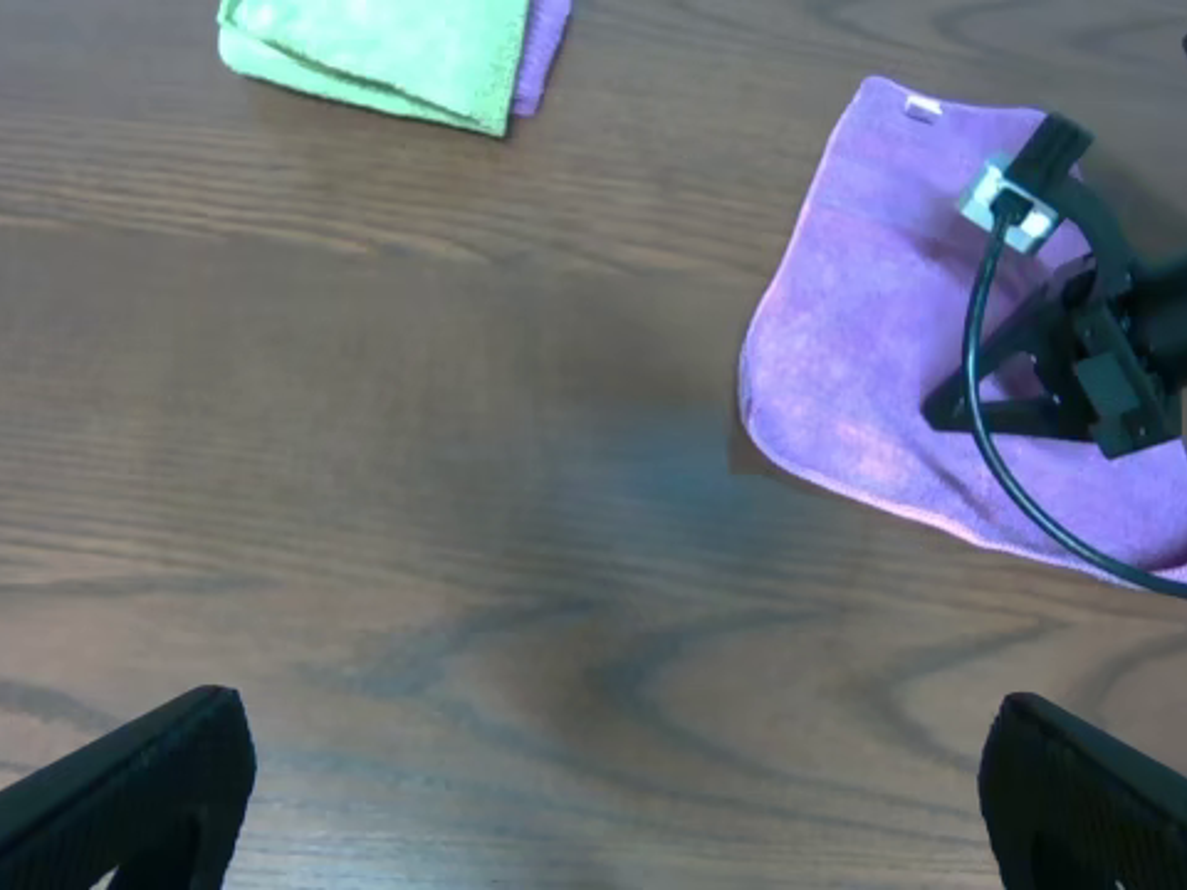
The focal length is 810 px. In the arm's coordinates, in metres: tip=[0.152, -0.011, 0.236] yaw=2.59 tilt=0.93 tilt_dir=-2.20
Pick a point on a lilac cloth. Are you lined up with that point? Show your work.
Lilac cloth: at (854, 342)
Spot straight below the gripper: (540, 817)
Offset right in the picture ≈ 0.155 m
Offset up in the picture ≈ 0.229 m
Picture right, in the arm's axes = (cos(yaw), sin(yaw)) = (cos(2.59), sin(2.59)) = (-0.852, 0.524)
Picture up, in the arm's axes = (-sin(yaw), cos(yaw)) = (-0.524, -0.852)
Move = offset right * picture right + offset up * picture up = 0.155 * (-0.852, 0.524) + 0.229 * (-0.524, -0.852) = (-0.252, -0.114) m
Target = tip + move = (0.152, -0.011) + (-0.252, -0.114) = (-0.100, -0.125) m
Length of the move = sqrt((-0.252)^2 + (-0.114)^2) = 0.277 m
Lined up (within 0.02 m)? 0.277 >= 0.02, so no
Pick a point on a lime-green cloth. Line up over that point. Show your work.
Lime-green cloth: at (401, 58)
Spot straight below the gripper: (540, 817)
Offset right in the picture ≈ -0.092 m
Offset up in the picture ≈ 0.366 m
Picture right, in the arm's axes = (cos(yaw), sin(yaw)) = (cos(2.59), sin(2.59)) = (-0.852, 0.524)
Picture up, in the arm's axes = (-sin(yaw), cos(yaw)) = (-0.524, -0.852)
Move = offset right * picture right + offset up * picture up = -0.092 * (-0.852, 0.524) + 0.366 * (-0.524, -0.852) = (-0.113, -0.360) m
Target = tip + move = (0.152, -0.011) + (-0.113, -0.360) = (0.039, -0.371) m
Length of the move = sqrt((-0.113)^2 + (-0.360)^2) = 0.377 m
Lined up before the move (within 0.02 m)? 0.377 >= 0.02, so no
